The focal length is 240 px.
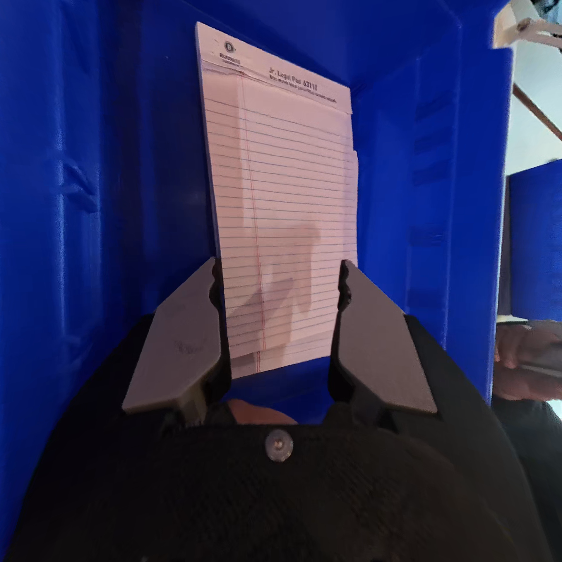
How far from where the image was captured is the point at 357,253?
0.207 meters

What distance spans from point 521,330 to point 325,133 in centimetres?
34.0

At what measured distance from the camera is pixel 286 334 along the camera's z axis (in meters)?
0.181

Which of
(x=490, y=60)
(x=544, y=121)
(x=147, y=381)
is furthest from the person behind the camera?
(x=544, y=121)

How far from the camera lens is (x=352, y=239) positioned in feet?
0.667

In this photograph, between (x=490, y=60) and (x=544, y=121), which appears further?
(x=544, y=121)

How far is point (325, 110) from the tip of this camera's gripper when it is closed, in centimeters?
12.2

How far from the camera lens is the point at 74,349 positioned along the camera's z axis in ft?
0.258

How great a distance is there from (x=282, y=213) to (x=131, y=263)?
100 millimetres

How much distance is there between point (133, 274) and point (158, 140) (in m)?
0.075

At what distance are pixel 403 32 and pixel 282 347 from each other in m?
0.216

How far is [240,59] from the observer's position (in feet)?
0.486

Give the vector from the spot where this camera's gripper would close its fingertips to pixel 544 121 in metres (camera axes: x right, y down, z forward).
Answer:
(0.561, -0.326, 0.350)

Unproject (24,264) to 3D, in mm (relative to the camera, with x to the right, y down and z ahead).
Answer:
(-63, -4, 58)

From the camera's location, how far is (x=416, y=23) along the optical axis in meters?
0.137

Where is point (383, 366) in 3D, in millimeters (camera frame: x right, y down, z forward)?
(31, 26, 71)

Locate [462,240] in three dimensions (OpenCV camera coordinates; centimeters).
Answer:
(11.3, -2.5, 14.8)

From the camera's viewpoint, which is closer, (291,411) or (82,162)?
(82,162)

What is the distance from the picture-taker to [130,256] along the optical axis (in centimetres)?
12.6

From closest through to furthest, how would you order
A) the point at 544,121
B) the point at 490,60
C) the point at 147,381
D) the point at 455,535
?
1. the point at 455,535
2. the point at 147,381
3. the point at 490,60
4. the point at 544,121

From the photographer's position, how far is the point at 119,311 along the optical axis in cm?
12.6

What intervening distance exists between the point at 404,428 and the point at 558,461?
0.558m

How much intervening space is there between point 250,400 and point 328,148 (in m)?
0.200

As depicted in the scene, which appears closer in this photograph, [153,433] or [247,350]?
[153,433]

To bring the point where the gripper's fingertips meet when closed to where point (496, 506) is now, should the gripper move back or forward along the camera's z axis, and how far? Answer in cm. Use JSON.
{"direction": "back", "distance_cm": 10.8}

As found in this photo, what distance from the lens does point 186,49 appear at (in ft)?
0.440

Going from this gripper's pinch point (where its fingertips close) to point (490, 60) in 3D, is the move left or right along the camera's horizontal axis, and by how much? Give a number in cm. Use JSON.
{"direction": "right", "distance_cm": 11.5}
